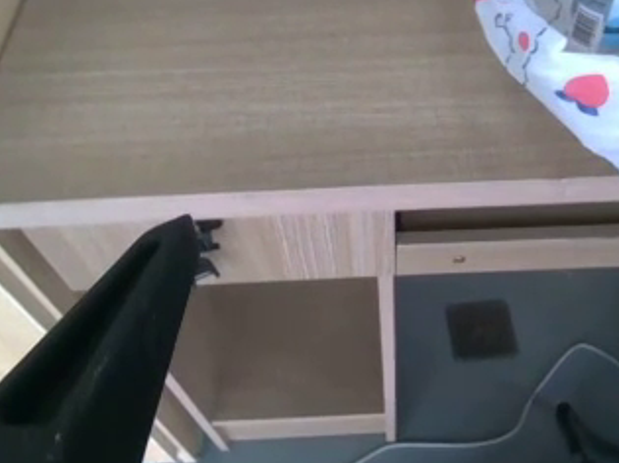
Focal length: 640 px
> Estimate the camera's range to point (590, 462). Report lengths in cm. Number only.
94.4
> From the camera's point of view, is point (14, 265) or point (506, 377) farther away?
point (506, 377)
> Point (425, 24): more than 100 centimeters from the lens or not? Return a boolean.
false
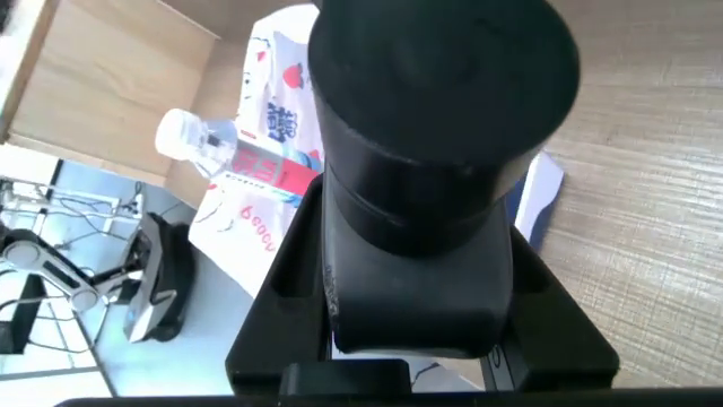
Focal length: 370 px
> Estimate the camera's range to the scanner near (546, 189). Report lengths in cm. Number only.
26.8
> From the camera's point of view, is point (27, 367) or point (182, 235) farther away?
point (27, 367)
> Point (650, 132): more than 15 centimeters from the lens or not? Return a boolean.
true
